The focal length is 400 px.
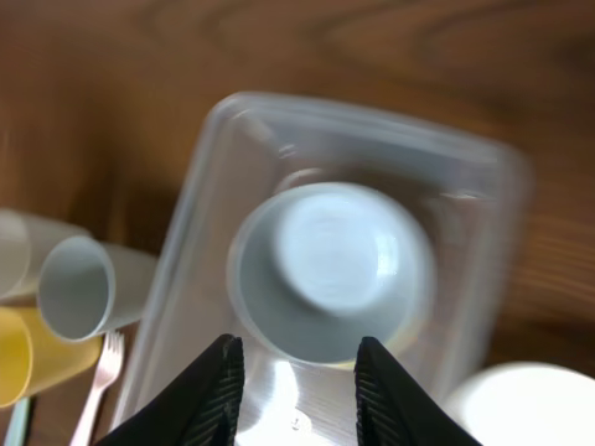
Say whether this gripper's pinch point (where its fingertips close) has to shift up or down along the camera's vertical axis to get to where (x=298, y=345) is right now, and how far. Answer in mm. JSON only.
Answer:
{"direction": "down", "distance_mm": 45}

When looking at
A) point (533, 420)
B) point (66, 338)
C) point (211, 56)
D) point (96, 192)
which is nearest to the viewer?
point (533, 420)

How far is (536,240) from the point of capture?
271 mm

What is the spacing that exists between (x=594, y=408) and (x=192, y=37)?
42.1 cm

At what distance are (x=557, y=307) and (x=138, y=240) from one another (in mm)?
343

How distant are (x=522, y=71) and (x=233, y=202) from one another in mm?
228

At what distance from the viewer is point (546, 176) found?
27.3cm

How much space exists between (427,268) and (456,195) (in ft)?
0.243

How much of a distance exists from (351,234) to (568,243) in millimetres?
143

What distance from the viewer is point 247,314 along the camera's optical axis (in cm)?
26.0

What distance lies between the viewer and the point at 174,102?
38.0 cm

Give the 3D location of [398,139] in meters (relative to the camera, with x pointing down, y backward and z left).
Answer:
(-0.045, -0.219, -0.055)

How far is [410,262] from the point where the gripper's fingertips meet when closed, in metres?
0.166

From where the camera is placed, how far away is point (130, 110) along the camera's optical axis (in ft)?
1.299

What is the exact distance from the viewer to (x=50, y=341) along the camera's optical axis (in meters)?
0.313

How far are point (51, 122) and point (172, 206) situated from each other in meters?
0.190

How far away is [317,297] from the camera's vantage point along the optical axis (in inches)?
11.07

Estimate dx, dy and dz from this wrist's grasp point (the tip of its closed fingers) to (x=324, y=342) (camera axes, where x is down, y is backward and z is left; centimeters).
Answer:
(4.4, -16.8, -1.8)

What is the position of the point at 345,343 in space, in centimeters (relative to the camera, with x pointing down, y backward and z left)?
(7.8, -26.1, -3.1)

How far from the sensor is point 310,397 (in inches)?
12.22

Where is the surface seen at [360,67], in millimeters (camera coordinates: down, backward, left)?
(-125, -323, -50)

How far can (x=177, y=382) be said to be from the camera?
74mm

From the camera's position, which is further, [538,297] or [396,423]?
[538,297]

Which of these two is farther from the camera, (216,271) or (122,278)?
(216,271)

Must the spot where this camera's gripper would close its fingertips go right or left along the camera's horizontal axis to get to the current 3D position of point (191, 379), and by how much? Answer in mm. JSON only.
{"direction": "left", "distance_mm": 19}

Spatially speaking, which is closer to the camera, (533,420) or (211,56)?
(533,420)

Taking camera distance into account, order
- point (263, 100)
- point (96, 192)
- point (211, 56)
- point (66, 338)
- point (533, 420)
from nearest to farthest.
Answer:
point (263, 100), point (533, 420), point (66, 338), point (211, 56), point (96, 192)
